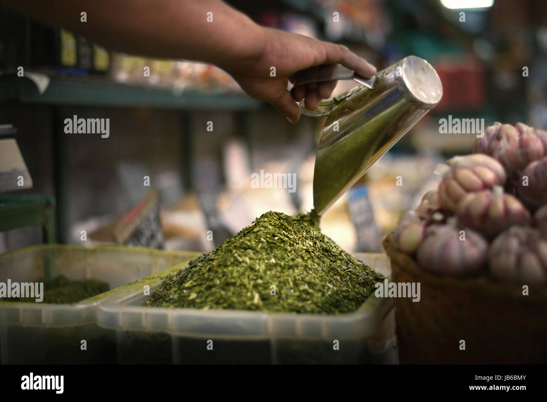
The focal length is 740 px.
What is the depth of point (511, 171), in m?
0.71
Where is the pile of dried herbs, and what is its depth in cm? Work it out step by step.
Pixel: (273, 272)
Opposite edges: (164, 280), (381, 275)
Size in pixels = sqrt((381 - 164)**2 + (280 - 275)**2) = 217 px
Real size ~ 21.4 cm
Depth = focal length * real size / size in pixels = 740 * 21.4 / 217 = 73.0 cm
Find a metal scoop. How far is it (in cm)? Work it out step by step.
Pixel: (366, 120)
Opposite edges: (313, 204), (421, 59)
Size in pixels = sqrt((421 - 313)**2 + (204 - 59)**2) = 181 px
Real size ~ 19.0 cm
Depth = focal length * real size / size in pixels = 740 * 19.0 / 181 = 77.7 cm
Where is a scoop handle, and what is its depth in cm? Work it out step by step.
Pixel: (326, 76)
Opposite edges: (291, 90), (375, 76)
Size in pixels = sqrt((375 - 291)**2 + (90 - 76)**2) = 85 px
Real size ~ 9.1 cm
Depth = focal length * real size / size in pixels = 740 * 9.1 / 85 = 79.2 cm
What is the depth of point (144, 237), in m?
1.03
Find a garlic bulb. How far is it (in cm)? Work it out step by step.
Pixel: (491, 212)
Opposite edges: (455, 210), (529, 213)
Size in pixels = sqrt((529 - 455)**2 + (213 - 210)**2) = 74 px
Real size ~ 6.6 cm
Depth = focal length * real size / size in pixels = 740 * 6.6 / 74 = 66.0 cm
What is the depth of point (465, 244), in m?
0.64
